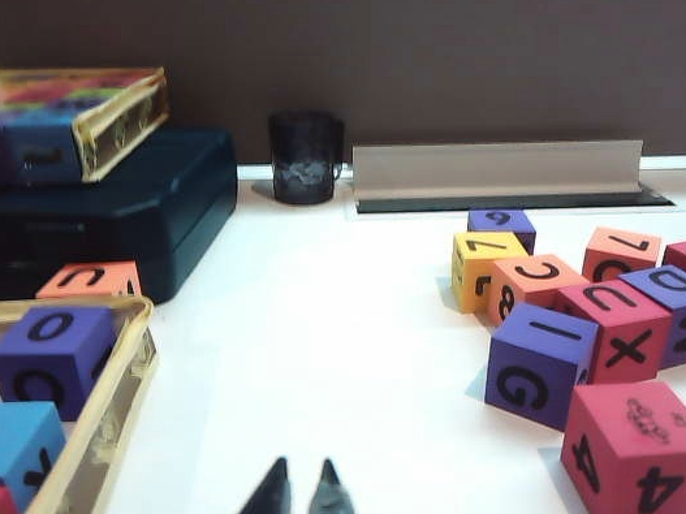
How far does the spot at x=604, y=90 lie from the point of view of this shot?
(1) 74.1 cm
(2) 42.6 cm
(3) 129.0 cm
1
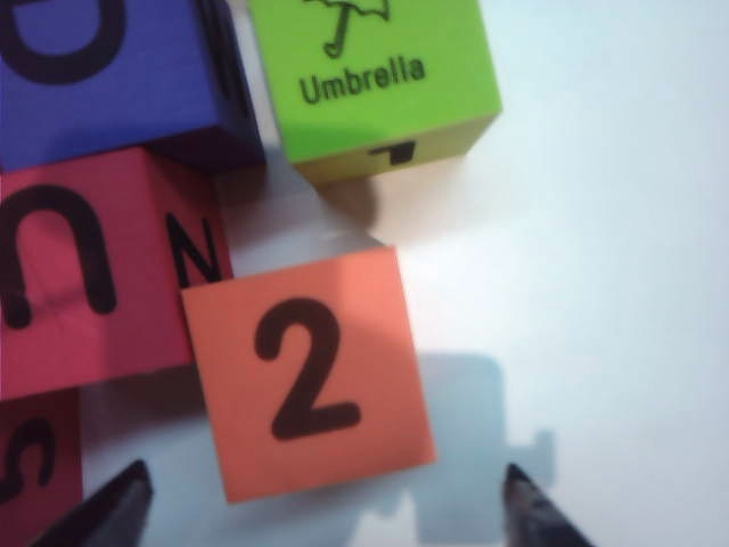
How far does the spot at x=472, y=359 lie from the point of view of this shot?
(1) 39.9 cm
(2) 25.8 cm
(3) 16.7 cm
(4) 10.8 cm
3
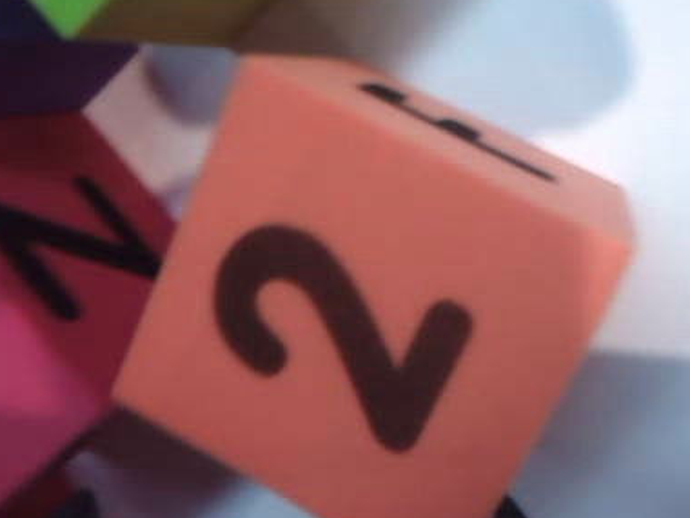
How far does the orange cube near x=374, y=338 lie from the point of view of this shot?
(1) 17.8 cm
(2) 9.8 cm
2
